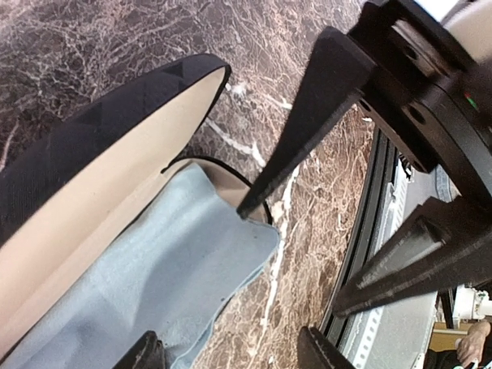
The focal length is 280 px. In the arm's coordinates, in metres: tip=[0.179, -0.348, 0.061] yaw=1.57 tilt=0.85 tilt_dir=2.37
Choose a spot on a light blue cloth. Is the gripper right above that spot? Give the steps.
Light blue cloth: pixel (166, 277)
Going straight down, the gripper lands at: (172, 315)
Gap right in the picture ≈ -0.010 m
Gap up in the picture ≈ 0.023 m
Picture right, in the arm's axes = (cos(yaw), sin(yaw)) = (cos(1.57), sin(1.57)) = (0.001, 1.000)
Picture up, in the arm's axes = (-sin(yaw), cos(yaw)) = (-1.000, 0.001)
Move = gap right · picture right + gap up · picture up = -0.010 · (0.001, 1.000) + 0.023 · (-1.000, 0.001) = (-0.023, -0.010) m
Target = tip + move = (0.179, -0.348) + (-0.023, -0.010) = (0.156, -0.358) m
Length of the move = √((-0.023)² + (-0.010)²) = 0.025 m
Lined up (within 0.02 m)? 0.025 ≥ 0.02, so no
